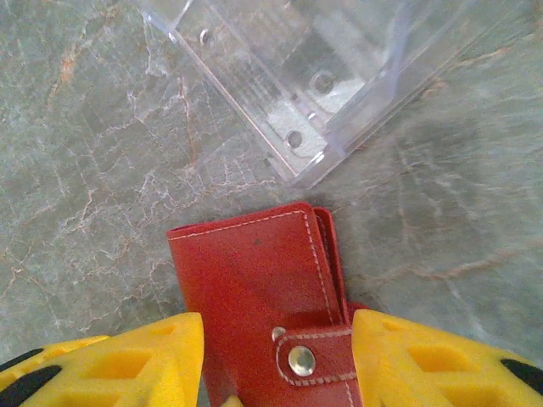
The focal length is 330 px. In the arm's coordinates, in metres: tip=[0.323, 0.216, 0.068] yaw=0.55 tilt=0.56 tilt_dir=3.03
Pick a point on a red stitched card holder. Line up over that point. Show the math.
Red stitched card holder: pixel (259, 271)
Where the gripper would land: (316, 284)
Error right in the picture ~ -0.023 m
Error up in the picture ~ 0.002 m
Picture right, in the arm's axes = (cos(yaw), sin(yaw)) = (cos(0.55), sin(0.55)) = (0.853, 0.523)
Picture up, in the arm's axes = (-sin(yaw), cos(yaw)) = (-0.523, 0.853)
Move = error right * picture right + error up * picture up = -0.023 * (0.853, 0.523) + 0.002 * (-0.523, 0.853) = (-0.021, -0.010) m
Goal = tip + move = (0.323, 0.216) + (-0.021, -0.010) = (0.302, 0.206) m
Length of the move = sqrt((-0.021)**2 + (-0.010)**2) = 0.023 m
Already lined up (within 0.02 m)? 0.023 >= 0.02, so no
